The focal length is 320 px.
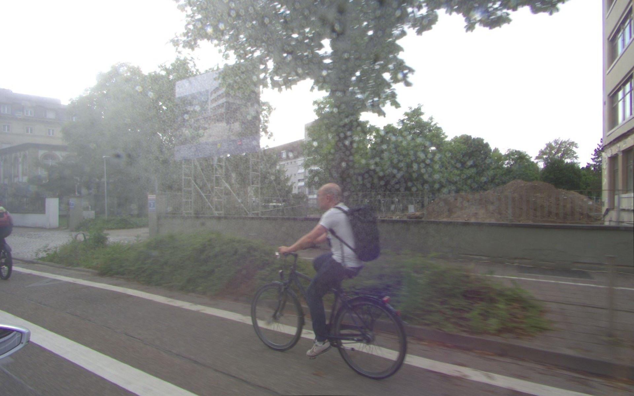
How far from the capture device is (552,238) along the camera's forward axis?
7347 millimetres

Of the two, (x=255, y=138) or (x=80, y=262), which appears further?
(x=255, y=138)

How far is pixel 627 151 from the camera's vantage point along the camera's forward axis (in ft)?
65.5

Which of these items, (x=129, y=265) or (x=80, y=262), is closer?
(x=129, y=265)

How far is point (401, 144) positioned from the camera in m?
33.4

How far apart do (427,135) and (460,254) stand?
93.0 ft

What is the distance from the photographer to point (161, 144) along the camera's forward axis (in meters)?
25.3

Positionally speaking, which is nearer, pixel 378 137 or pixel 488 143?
pixel 378 137

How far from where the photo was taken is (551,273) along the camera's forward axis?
687cm

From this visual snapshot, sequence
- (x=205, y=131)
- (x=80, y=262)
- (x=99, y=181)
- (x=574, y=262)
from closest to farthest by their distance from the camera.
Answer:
1. (x=574, y=262)
2. (x=80, y=262)
3. (x=205, y=131)
4. (x=99, y=181)

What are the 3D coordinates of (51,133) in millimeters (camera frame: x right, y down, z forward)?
(-49774, -12653, 60701)

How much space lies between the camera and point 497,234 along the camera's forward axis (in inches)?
311

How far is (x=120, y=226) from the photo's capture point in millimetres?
19437

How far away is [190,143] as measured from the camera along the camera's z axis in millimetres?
14444

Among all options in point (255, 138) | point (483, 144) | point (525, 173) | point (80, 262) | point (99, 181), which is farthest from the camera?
point (525, 173)

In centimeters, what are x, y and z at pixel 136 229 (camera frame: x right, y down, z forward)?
(-1064, 142, 1901)

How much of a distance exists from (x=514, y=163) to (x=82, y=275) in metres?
82.1

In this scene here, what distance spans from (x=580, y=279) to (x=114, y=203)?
42.9 m

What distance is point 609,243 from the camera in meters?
6.85

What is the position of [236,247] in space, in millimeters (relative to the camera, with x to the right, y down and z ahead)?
(-1692, 882, 6749)

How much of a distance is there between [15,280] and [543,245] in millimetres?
11454

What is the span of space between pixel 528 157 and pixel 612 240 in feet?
272

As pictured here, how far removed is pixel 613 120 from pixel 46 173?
4810 cm
